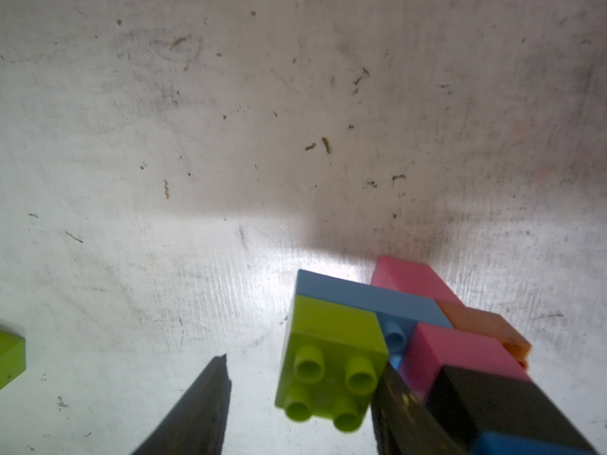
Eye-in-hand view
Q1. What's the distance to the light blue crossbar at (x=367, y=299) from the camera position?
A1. 100 millimeters

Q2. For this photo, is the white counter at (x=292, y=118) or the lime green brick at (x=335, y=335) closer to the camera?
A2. the lime green brick

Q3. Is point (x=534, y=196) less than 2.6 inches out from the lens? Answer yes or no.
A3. no

